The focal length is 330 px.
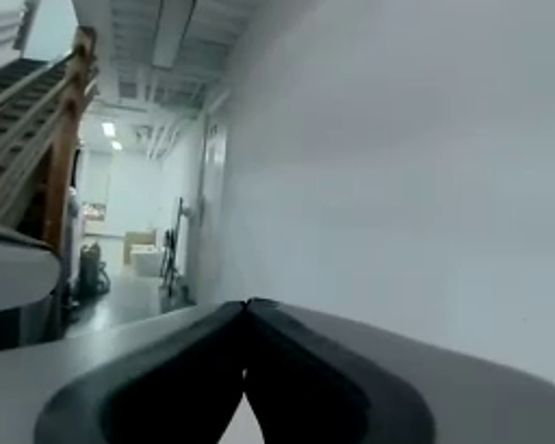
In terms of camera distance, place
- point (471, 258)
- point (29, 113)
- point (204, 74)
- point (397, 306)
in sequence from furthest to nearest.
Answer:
point (204, 74)
point (29, 113)
point (397, 306)
point (471, 258)

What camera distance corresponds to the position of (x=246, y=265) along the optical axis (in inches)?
90.22

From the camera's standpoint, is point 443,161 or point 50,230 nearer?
point 443,161

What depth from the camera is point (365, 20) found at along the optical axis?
1081mm

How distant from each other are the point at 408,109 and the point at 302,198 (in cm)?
74.1

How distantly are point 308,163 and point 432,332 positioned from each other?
909 millimetres

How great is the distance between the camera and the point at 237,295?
244.6 cm

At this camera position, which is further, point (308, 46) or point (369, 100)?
point (308, 46)

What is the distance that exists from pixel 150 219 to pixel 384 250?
4.083 metres

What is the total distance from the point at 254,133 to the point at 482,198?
1.761m

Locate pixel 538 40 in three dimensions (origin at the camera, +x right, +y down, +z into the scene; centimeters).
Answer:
(58.1, -35.4, 53.2)

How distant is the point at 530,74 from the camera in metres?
0.569

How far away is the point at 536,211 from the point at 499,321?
256 mm

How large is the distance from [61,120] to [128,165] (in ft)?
7.061

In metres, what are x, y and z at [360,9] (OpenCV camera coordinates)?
(0.354, -0.827, 1.099)

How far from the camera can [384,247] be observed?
3.438ft

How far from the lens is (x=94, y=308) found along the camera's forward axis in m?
3.384

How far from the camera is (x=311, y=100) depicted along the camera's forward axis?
1486 mm

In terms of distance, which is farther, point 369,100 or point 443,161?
point 369,100

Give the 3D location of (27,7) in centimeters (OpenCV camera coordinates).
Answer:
(-409.6, -325.9, 360.4)

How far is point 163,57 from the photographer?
258.5 cm

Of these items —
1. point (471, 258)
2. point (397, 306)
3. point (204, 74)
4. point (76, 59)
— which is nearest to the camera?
point (471, 258)

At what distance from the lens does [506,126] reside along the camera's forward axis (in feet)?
2.112
